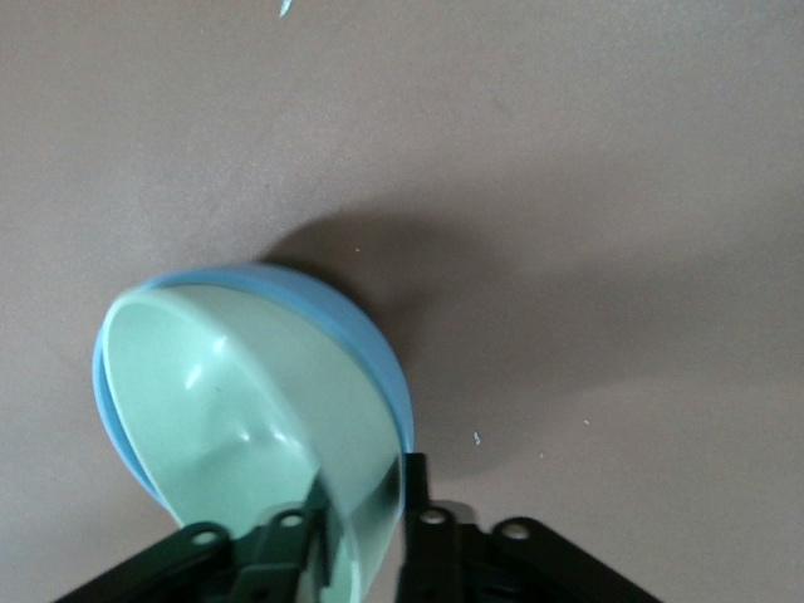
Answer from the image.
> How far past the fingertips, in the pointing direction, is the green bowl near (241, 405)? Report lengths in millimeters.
~47 mm.
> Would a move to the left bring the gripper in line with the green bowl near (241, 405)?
Yes.
